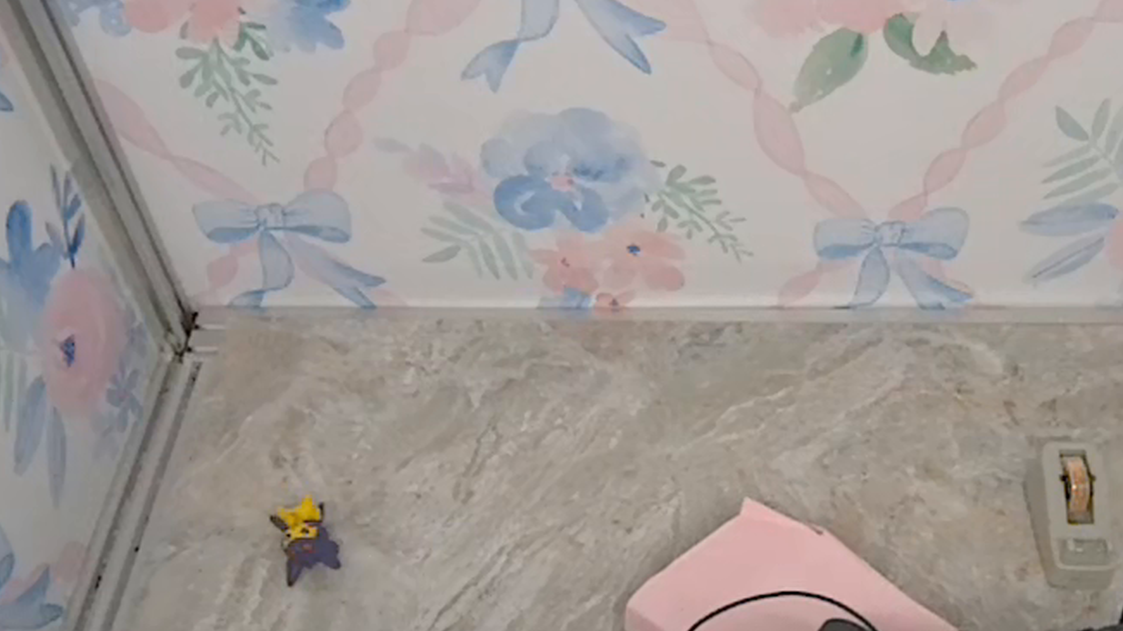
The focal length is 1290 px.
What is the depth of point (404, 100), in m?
1.103
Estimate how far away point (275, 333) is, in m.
1.240
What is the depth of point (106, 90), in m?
1.089
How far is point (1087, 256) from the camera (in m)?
1.246
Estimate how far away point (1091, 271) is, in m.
1.262
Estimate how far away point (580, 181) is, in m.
1.171
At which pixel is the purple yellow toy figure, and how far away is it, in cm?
(306, 542), 104.4 cm
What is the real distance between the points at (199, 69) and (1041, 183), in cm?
74.1
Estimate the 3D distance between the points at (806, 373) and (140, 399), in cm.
63.8
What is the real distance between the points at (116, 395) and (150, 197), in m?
0.187
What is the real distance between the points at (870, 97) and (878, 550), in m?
0.388
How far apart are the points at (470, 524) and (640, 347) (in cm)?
25.1
